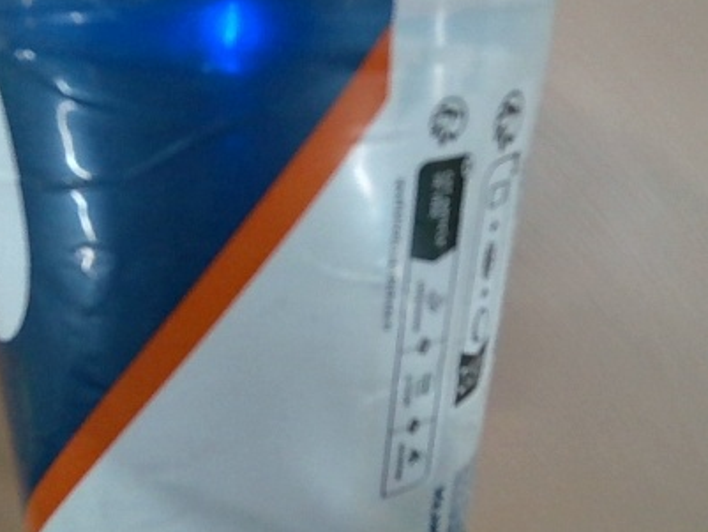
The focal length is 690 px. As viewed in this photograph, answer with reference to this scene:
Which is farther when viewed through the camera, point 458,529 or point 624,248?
point 624,248

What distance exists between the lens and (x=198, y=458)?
3.40 inches

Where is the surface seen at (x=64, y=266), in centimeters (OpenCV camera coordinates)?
(-3.8, 0.0, 8.7)

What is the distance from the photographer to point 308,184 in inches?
3.20

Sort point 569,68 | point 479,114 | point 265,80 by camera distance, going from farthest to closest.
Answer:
point 569,68
point 479,114
point 265,80

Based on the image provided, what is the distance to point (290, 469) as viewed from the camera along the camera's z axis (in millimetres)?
87

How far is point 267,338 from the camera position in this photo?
0.08 meters

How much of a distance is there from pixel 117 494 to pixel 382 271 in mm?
46

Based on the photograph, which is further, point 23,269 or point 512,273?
point 512,273

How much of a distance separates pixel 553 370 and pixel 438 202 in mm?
142

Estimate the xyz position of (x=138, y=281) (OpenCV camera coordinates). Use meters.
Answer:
(-0.027, 0.002, 0.085)

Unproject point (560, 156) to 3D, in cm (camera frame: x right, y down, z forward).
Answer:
(6.0, -3.2, 20.2)

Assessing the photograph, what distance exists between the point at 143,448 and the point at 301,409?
21 mm

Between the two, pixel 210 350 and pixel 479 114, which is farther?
pixel 479 114

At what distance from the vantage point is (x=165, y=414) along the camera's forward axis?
0.09m

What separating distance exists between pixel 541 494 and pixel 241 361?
0.18 metres

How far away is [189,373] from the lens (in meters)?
0.09

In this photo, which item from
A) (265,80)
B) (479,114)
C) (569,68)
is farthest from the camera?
(569,68)

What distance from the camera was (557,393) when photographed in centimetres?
22.2

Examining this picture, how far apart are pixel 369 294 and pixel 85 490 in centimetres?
4.7

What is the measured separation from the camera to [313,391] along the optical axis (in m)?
0.09

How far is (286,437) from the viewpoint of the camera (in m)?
0.09

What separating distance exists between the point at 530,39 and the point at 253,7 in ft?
0.29
